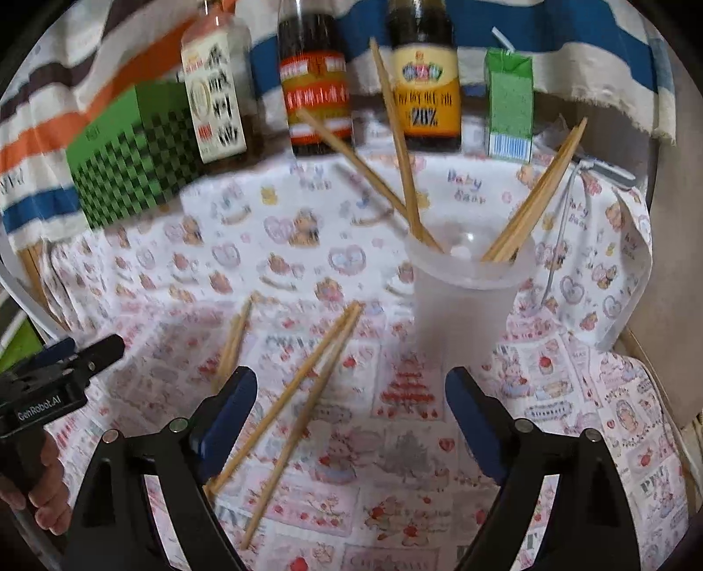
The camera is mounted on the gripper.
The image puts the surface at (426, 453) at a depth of 150 mm.
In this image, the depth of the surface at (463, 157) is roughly 191 mm.
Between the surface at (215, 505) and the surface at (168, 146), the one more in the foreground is the surface at (215, 505).
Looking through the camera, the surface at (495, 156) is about 191 mm away.
